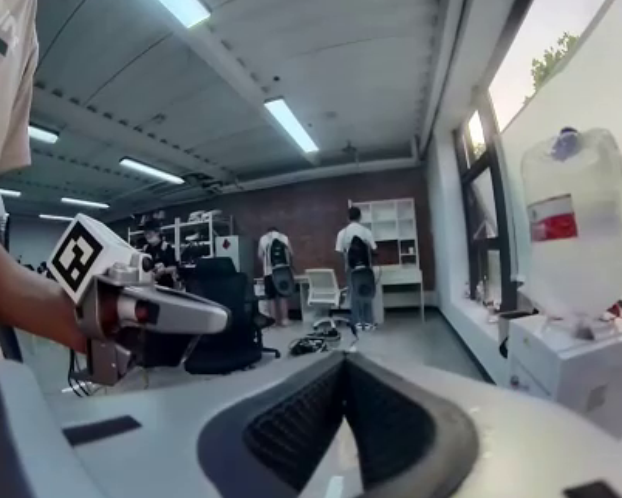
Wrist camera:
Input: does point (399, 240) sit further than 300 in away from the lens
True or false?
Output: False.
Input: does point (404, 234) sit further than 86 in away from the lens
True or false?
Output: True.
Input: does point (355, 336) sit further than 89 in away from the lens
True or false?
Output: True.
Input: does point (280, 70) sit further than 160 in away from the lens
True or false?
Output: False.
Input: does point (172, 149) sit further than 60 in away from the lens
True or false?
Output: True.
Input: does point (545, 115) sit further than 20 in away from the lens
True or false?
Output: True.
